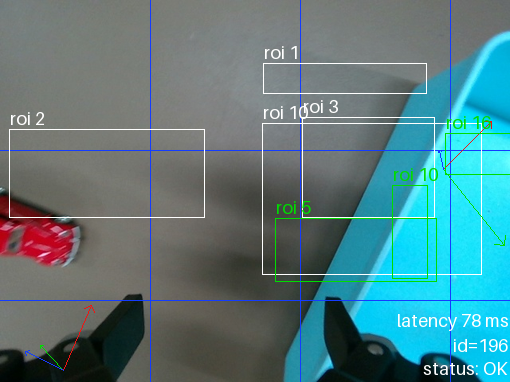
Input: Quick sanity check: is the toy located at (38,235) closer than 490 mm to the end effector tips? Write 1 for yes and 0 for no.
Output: 1
